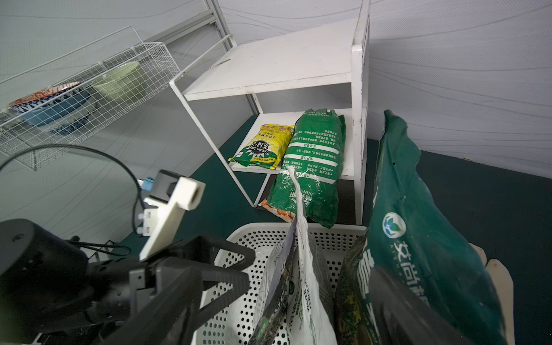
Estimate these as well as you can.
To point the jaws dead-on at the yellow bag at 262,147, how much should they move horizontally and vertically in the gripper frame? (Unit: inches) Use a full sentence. It's 1.6 inches left and 2.1 inches down in the gripper's frame.
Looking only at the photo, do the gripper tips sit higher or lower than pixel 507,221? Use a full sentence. The gripper tips are lower in the photo.
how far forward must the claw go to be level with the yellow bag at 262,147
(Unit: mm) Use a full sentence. Ignoring sideways offset, the yellow bag at 262,147 is ahead of the fingertips along the approach axis by 323 millimeters.
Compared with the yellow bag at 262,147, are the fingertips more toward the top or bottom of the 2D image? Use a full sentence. The fingertips are nearer the bottom of the 2D image than the yellow bag at 262,147.
